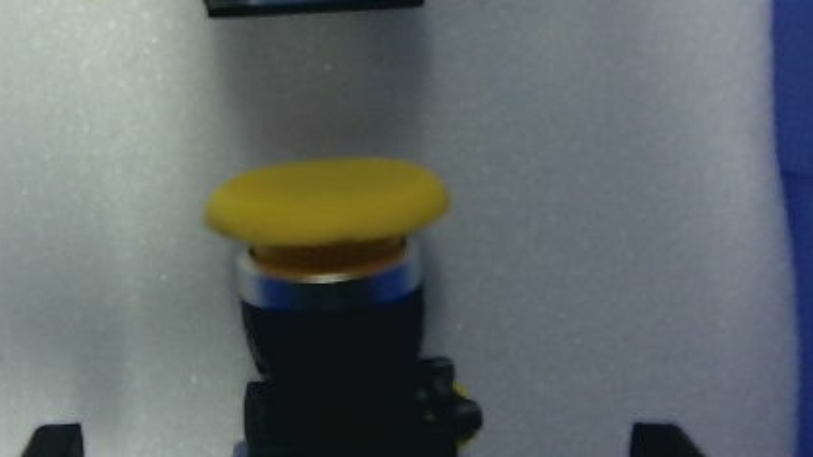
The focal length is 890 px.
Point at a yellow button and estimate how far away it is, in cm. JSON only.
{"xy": [318, 203], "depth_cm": 13.8}
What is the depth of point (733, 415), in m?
0.168
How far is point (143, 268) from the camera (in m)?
0.162
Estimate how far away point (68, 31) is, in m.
0.158
